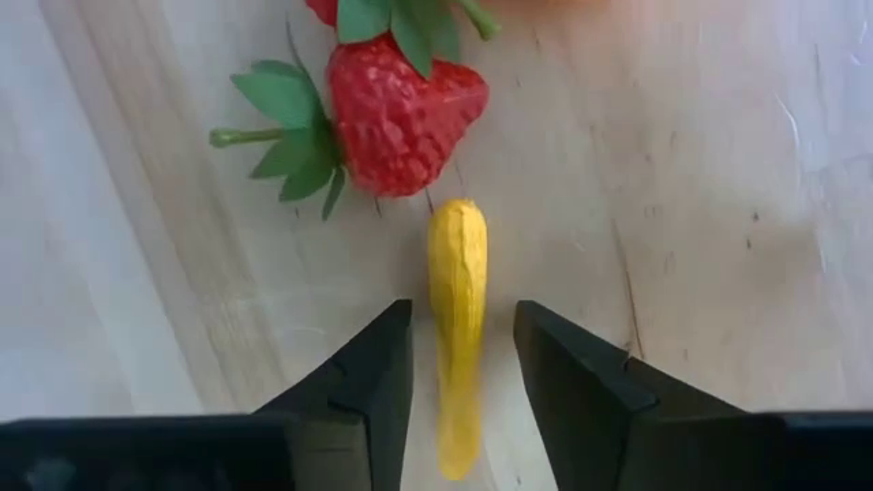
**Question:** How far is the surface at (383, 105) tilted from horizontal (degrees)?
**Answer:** 12

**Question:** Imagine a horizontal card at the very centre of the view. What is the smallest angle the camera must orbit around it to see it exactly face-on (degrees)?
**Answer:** 9

